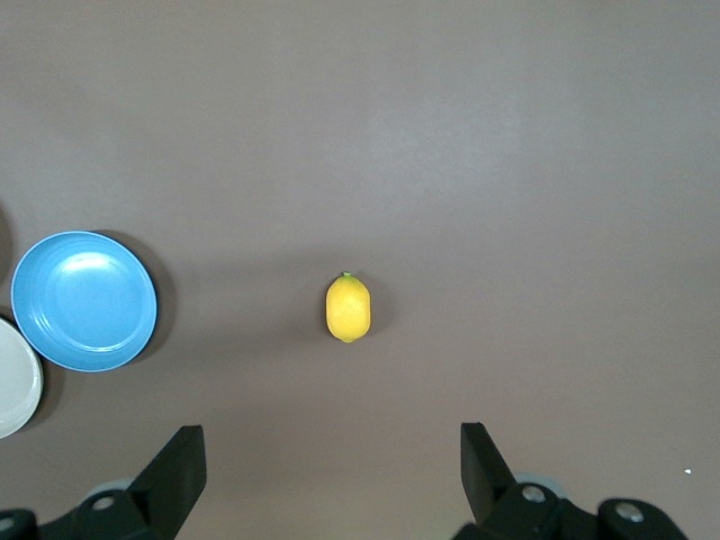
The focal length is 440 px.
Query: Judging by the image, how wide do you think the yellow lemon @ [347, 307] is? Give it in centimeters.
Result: Close to 6.0 centimeters.
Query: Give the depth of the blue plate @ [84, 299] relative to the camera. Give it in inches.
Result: Depth: 23.8 inches.
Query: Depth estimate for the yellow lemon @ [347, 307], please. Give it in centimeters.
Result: The depth is 55.8 centimeters.
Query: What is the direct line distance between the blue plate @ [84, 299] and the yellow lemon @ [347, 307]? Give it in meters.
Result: Roughly 0.371 meters in a straight line.
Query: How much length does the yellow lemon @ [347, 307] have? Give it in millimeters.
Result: Roughly 92 millimeters at its longest.
